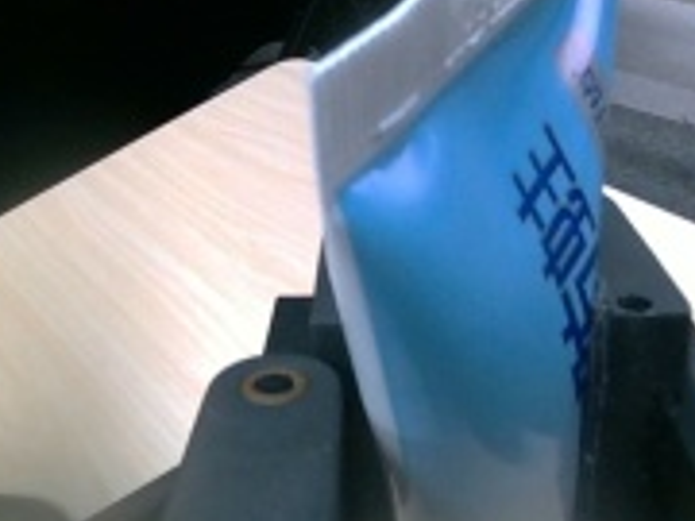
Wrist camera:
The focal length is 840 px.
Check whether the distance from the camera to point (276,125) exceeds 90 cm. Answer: no
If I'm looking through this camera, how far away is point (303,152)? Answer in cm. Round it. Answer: About 63 cm.
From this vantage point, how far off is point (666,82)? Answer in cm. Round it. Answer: Somewhere near 175 cm.
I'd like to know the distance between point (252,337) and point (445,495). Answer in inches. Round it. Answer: I'd say 17 in.
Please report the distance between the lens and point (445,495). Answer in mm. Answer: Looks like 74 mm.
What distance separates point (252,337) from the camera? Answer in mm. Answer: Maybe 490 mm.
